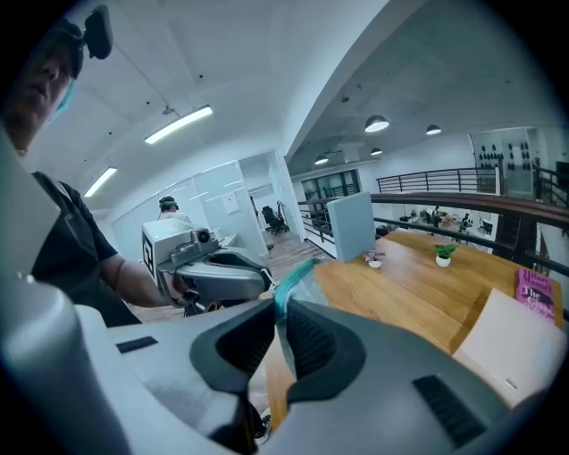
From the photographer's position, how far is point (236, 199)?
283.5 centimetres

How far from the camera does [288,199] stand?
3207 millimetres

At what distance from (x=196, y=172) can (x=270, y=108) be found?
7.082ft

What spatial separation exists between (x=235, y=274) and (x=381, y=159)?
7.604m

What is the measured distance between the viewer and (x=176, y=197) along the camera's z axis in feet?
8.264

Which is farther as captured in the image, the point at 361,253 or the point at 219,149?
the point at 219,149

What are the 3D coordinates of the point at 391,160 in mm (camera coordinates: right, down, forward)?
(4706, -2988, 4706)

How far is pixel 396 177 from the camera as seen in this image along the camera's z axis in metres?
4.885

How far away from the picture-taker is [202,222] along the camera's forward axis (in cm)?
271.9

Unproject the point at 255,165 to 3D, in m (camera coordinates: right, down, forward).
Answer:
(-1.078, -2.339, 4.817)

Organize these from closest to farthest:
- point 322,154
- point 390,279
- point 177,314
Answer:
point 390,279
point 177,314
point 322,154

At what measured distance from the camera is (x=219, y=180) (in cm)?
268.4

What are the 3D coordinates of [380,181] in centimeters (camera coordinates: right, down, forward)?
(474.3, -227.6, 567.7)

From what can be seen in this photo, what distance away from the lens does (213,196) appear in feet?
8.861

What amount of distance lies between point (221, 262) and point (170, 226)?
0.094 m

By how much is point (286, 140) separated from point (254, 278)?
3.021 meters

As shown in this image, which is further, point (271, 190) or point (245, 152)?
point (271, 190)

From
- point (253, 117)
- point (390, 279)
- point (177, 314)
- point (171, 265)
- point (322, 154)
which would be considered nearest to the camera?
point (171, 265)

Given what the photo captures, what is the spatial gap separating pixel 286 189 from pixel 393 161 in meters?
5.373

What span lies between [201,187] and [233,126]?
4.978 feet

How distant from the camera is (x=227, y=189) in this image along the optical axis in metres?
2.756

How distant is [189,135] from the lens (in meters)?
2.280

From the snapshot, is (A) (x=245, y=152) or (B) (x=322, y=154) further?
(B) (x=322, y=154)
